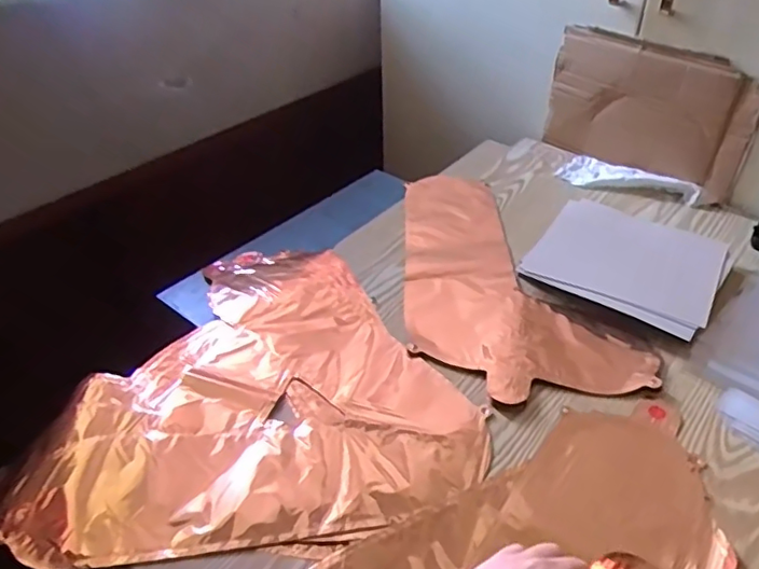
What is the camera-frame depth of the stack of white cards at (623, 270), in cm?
71.4
